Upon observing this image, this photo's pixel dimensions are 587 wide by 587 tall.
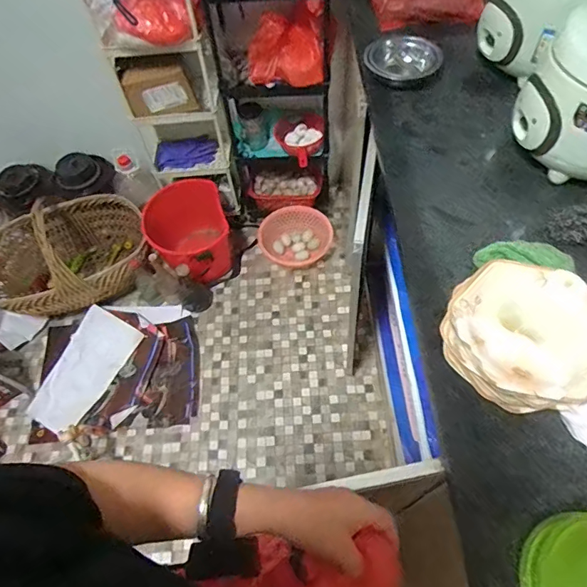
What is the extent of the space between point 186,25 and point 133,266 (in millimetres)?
726

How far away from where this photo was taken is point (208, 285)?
1665mm

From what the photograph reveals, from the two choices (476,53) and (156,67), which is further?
(156,67)

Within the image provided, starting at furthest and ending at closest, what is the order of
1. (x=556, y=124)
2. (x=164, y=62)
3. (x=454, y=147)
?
1. (x=164, y=62)
2. (x=454, y=147)
3. (x=556, y=124)

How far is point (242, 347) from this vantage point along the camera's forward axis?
153.7 centimetres

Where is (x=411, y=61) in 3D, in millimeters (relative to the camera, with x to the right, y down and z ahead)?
(257, -506, 977)

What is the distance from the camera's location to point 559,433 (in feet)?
1.913

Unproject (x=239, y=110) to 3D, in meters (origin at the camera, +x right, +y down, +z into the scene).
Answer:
(-0.177, -0.594, 1.449)

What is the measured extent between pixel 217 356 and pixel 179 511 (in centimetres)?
112.1

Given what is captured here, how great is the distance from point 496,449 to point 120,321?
128.0 centimetres

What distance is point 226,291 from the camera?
1.659 m

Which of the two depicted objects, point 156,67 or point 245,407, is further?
point 245,407

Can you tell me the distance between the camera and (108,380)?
146.7 centimetres

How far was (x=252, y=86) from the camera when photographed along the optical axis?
1326mm

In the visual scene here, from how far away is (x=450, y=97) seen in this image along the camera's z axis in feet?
3.060

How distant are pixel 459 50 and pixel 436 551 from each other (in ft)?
4.054

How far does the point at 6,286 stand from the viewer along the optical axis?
1.709m

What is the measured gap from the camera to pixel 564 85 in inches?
27.28

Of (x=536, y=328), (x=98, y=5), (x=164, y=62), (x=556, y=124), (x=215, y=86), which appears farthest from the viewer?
(x=215, y=86)

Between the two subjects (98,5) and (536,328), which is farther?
(98,5)

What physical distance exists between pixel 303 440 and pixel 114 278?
0.792 m

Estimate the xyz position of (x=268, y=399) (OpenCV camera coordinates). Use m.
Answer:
(-0.081, 0.338, 1.428)

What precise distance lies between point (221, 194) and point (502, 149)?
111.0cm
